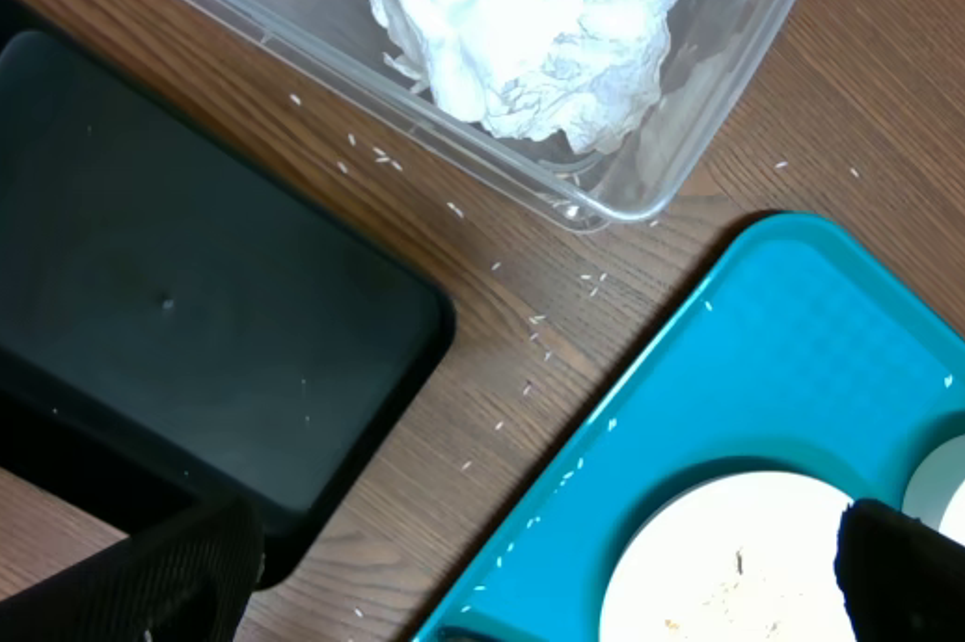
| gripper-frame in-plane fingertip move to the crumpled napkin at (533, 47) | Left 0.9 cm and up 5.7 cm. |
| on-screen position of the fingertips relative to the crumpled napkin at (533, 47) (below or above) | Below. |
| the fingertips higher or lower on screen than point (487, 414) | Lower. |
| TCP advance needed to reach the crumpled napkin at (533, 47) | 25.4 cm. |
